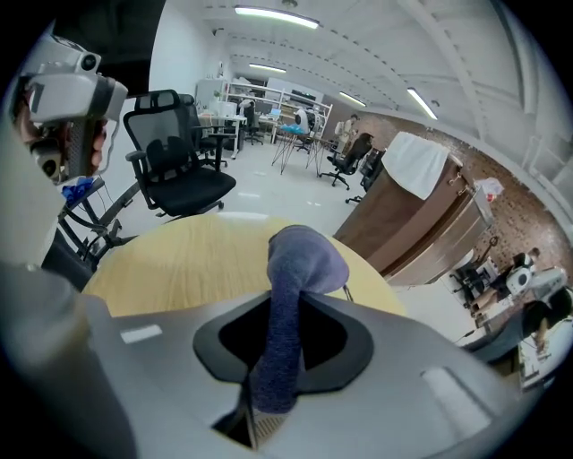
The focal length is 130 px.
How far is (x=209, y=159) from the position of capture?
1713 millimetres

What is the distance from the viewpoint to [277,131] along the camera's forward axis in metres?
4.003

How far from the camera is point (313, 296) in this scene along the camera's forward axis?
3.31 inches

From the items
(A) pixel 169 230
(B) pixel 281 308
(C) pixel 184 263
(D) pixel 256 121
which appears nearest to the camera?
(B) pixel 281 308

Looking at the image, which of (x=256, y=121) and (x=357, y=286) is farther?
(x=256, y=121)

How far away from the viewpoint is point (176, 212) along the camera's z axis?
0.570 meters

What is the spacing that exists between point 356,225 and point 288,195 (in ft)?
3.885

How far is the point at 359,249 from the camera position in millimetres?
758

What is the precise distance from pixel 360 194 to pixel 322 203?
1.229 m

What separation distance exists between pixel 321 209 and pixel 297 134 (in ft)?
4.027

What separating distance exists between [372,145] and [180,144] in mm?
2657

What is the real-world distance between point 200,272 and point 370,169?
8.268ft

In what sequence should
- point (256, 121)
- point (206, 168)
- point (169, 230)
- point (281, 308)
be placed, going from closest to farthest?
point (281, 308)
point (169, 230)
point (206, 168)
point (256, 121)

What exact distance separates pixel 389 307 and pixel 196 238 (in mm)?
374

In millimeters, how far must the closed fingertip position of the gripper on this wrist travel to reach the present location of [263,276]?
98

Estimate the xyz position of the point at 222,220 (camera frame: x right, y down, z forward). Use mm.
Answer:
(-132, -7, 254)

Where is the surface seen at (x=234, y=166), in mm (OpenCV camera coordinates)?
(-921, -987, 2094)

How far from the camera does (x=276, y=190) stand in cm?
186.8

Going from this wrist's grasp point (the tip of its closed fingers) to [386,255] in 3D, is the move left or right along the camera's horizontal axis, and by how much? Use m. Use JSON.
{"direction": "right", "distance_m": 0.563}

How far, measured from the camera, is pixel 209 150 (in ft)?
4.903

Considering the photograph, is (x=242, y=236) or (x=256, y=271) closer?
(x=256, y=271)

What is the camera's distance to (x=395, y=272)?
0.722m

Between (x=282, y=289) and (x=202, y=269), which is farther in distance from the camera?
(x=202, y=269)

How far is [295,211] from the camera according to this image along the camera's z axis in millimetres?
1634

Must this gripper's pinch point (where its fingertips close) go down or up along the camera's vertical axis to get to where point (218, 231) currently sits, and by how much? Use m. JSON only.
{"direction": "up", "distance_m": 0.039}

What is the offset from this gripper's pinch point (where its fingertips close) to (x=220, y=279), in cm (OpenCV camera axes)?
(-9.0, 2.6, 6.7)

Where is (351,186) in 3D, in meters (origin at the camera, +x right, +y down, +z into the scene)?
(1.417, -0.842, 2.804)
